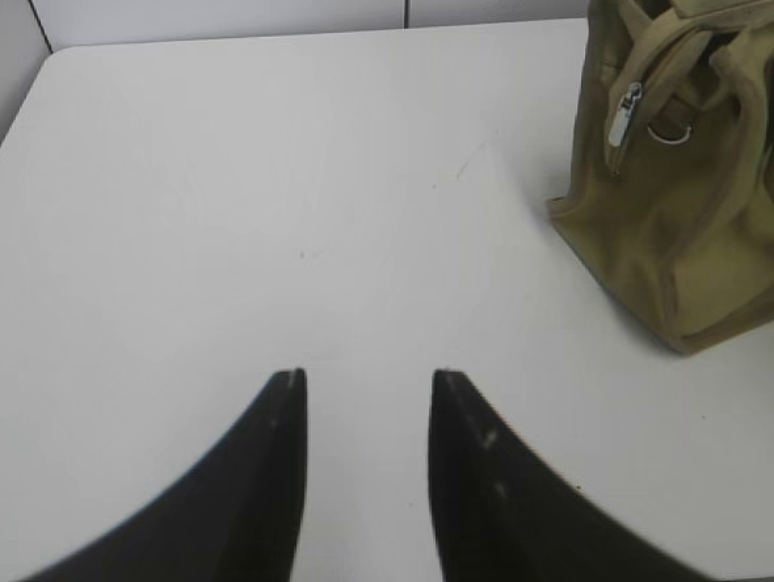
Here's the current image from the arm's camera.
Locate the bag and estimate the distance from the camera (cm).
x=682, y=149, 36.6 centimeters
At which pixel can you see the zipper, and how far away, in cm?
x=669, y=62, 33.8 centimeters
